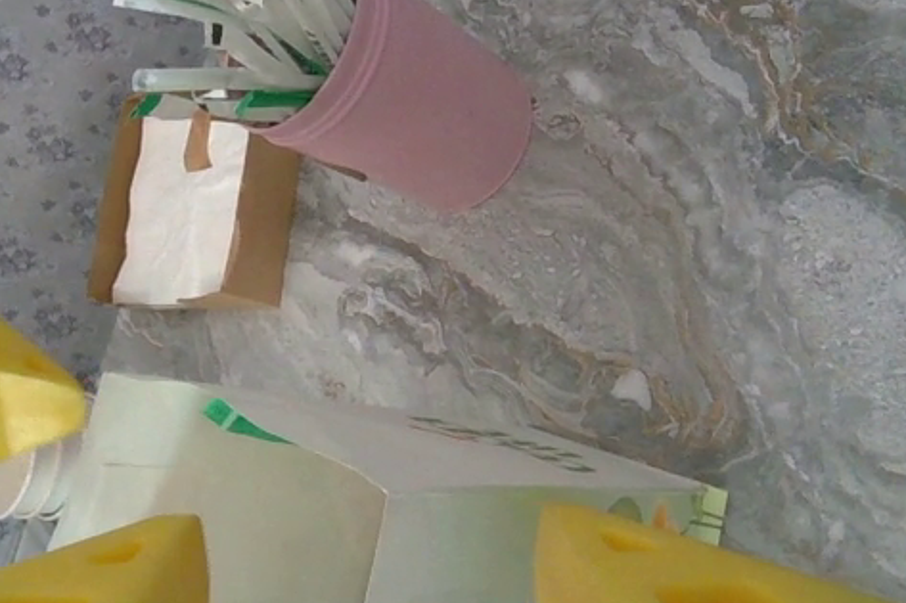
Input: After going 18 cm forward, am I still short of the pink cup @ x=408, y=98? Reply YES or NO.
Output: YES.
